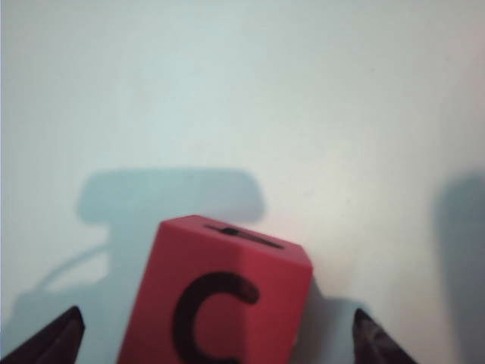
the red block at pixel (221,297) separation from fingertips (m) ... 0.010
